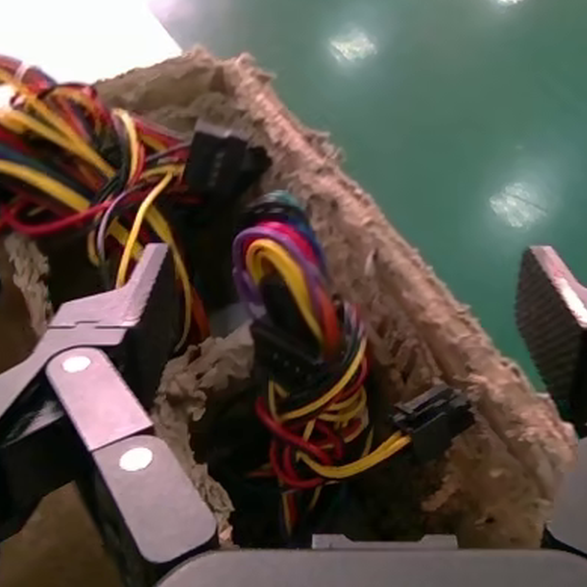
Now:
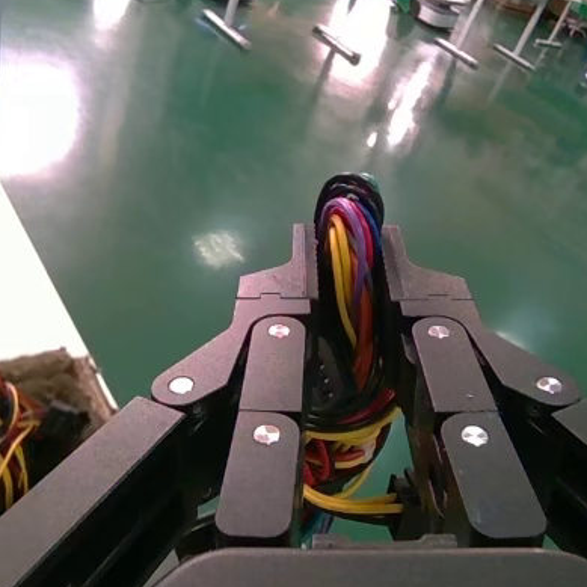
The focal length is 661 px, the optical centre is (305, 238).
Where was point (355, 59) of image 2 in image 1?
out of view
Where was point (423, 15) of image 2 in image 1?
out of view
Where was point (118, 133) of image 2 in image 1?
out of view
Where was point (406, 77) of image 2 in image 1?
out of view
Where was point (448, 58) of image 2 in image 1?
out of view
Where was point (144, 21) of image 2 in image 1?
out of view
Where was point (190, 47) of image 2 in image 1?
out of view
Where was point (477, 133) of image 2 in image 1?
out of view
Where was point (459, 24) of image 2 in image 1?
out of view
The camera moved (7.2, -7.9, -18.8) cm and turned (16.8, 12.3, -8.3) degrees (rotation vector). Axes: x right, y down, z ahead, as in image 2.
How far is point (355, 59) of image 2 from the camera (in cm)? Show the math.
Match in image 1: out of view, so can't triangulate
Depth by eye ≈ 411.9 cm
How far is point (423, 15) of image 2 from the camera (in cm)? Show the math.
Match in image 1: out of view, so can't triangulate
Depth by eye ≈ 565.2 cm
